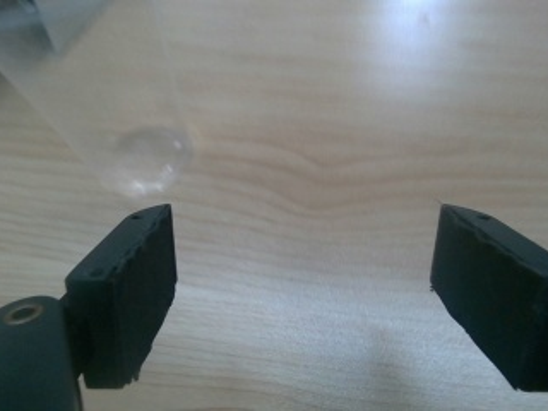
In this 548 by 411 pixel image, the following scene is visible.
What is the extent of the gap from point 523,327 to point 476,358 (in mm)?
72

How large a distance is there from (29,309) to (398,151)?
164 mm

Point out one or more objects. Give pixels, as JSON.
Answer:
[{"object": "glass", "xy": [127, 129]}]

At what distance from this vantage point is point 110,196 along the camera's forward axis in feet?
0.594

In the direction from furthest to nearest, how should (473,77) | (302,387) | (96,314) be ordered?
1. (473,77)
2. (302,387)
3. (96,314)

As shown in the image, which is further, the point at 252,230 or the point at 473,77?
the point at 473,77

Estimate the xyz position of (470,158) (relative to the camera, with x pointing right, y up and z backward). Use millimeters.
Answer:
(93, 22, -177)

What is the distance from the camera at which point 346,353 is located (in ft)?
0.436

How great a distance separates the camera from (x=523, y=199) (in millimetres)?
162

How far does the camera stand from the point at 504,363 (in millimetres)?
73

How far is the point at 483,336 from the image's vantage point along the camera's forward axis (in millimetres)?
80

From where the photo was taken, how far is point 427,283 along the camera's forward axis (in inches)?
5.70

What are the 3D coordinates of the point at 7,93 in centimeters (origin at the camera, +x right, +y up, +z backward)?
(-17.1, 7.2, -23.6)

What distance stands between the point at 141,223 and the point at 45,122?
174mm

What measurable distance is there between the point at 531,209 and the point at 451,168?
37mm

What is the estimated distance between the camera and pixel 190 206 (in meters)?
0.174

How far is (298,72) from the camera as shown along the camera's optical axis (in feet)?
0.731
